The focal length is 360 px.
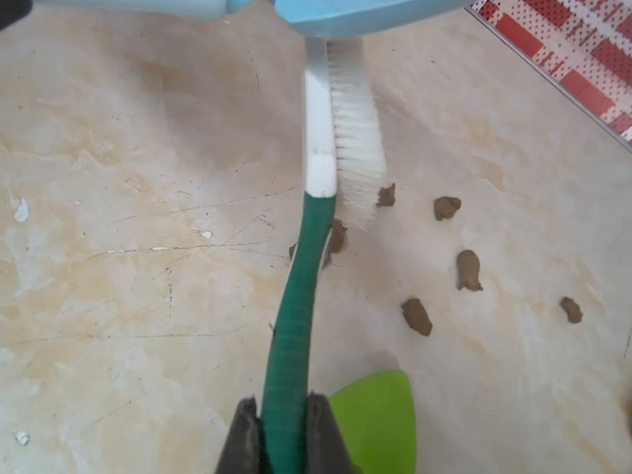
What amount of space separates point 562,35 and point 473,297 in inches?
16.08

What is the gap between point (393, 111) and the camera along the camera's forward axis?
0.365 metres

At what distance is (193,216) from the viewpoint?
253 mm

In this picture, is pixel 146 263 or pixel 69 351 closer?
pixel 69 351

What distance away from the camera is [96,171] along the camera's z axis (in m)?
0.244

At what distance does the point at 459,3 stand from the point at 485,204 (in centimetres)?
25.4

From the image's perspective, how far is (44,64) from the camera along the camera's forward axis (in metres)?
0.266

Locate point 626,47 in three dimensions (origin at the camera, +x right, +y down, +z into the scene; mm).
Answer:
(372, -215, 467)

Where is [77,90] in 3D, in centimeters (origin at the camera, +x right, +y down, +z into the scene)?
(-19.3, -11.0, 26.6)

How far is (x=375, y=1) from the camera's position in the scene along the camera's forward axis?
0.377 feet

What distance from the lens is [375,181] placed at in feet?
0.434

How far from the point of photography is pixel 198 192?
0.860ft

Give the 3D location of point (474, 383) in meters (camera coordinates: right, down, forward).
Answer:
(0.110, 0.095, 0.269)

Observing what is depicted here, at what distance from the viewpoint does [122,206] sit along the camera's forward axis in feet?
0.786

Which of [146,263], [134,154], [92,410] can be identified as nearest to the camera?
[92,410]

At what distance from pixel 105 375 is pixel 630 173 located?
1.792 feet

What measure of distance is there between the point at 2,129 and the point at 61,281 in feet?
0.403

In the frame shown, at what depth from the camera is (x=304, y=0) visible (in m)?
0.119

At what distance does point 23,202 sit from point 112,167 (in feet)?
0.198

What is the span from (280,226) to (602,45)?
0.487 meters

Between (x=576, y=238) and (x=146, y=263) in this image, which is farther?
(x=576, y=238)

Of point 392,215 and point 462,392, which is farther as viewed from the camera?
point 392,215

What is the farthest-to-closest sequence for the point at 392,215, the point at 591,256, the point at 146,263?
1. the point at 591,256
2. the point at 392,215
3. the point at 146,263
